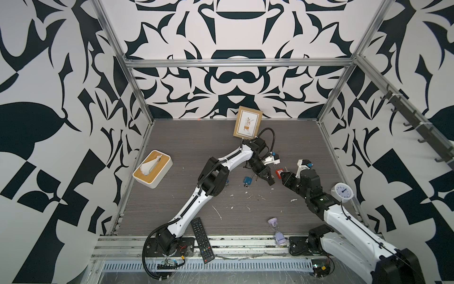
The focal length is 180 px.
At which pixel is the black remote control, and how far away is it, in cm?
(207, 253), 73.0 cm
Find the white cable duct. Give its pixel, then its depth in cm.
(127, 266), 71.4 cm
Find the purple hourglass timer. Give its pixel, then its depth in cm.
(280, 240), 74.7 cm
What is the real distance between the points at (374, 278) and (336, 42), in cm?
95.8
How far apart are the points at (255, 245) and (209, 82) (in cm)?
87.8
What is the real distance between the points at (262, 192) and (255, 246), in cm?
24.3
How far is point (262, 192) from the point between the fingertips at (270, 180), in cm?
7.4
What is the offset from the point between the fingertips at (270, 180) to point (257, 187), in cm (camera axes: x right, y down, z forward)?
-6.6, 3.5, 0.1
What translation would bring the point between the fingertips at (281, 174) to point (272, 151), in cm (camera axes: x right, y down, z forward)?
-3.0, -10.7, 5.8
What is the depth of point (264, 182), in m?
0.935
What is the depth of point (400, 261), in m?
0.415
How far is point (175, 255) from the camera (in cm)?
73.0
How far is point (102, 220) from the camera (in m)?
0.806
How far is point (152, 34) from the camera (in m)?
0.853
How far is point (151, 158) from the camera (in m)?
0.973
